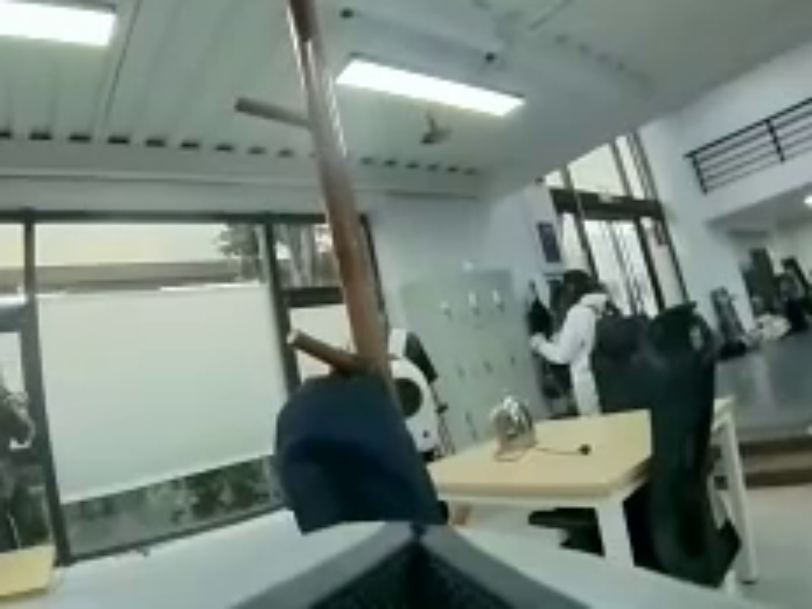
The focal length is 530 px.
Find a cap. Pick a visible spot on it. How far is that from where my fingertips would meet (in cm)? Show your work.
Where the fingertips would meet: pixel (399, 512), depth ≈ 10.7 cm
Cap: pixel (351, 453), depth ≈ 40.8 cm
Forward = object depth - fingertip depth = 40.8 - 10.7 = 30.1 cm
Right of the fingertips ≈ -5.8 cm
Down from the fingertips ≈ 9.9 cm
Total distance = sqrt(forward^2 + right^2 + down^2) = sqrt(30.1^2 + (-5.8)^2 + 9.9^2) = 32.2 cm
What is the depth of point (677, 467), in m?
1.358
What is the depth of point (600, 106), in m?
3.971
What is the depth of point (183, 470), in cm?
314.2
